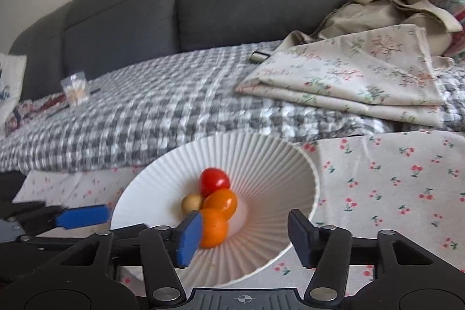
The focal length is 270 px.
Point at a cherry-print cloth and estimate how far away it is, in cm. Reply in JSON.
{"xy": [429, 185], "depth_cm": 23.5}
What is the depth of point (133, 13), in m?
0.84
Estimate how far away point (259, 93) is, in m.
0.40
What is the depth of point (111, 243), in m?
0.08
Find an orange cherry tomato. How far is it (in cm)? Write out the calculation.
Pixel: (222, 200)
Endpoints: (209, 195), (236, 209)
Size in the image = √((236 - 209)² + (209 - 195)²) = 30 px
Actual size ≈ 3.1 cm
Depth = focal length · actual size / size in the image = 270 · 3.1 / 30 = 27.9 cm
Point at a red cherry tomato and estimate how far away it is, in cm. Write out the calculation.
Pixel: (214, 179)
Endpoints: (199, 185), (226, 175)
Size in the image = √((226 - 199)² + (185 - 175)²) = 29 px
Actual size ≈ 3.3 cm
Depth = focal length · actual size / size in the image = 270 · 3.3 / 29 = 30.7 cm
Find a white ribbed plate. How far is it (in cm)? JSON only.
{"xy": [274, 179], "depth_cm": 28.9}
